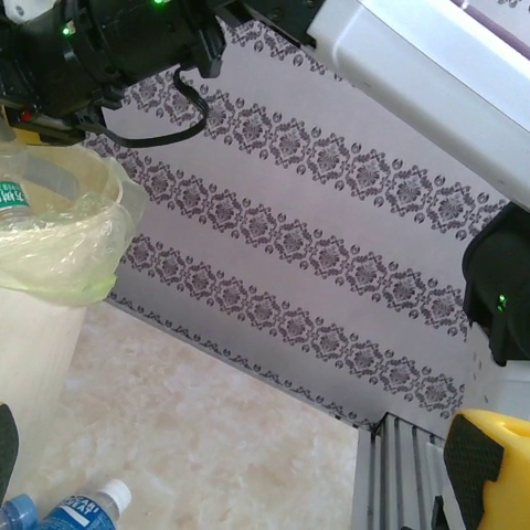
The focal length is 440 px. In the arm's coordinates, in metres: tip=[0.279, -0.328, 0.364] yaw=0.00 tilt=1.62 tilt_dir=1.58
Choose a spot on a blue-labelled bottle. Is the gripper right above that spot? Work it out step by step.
Blue-labelled bottle: at (63, 513)
Where the gripper would land: below the picture
Offset right in the picture ≈ -0.049 m
Offset up in the picture ≈ 0.168 m
Picture right, in the arm's axes = (cos(yaw), sin(yaw)) = (cos(0.00), sin(0.00)) = (1.000, 0.000)
Picture up, in the arm's axes = (-sin(yaw), cos(yaw)) = (0.000, 1.000)
Move = offset right * picture right + offset up * picture up = -0.049 * (1.000, 0.000) + 0.168 * (0.000, 1.000) = (-0.049, 0.168) m
Goal = tip + move = (0.279, -0.328) + (-0.049, 0.168) = (0.230, -0.160) m
Distance to move = sqrt((-0.049)^2 + 0.168^2) = 0.175 m
Lined up (within 0.02 m)? 0.175 >= 0.02, so no
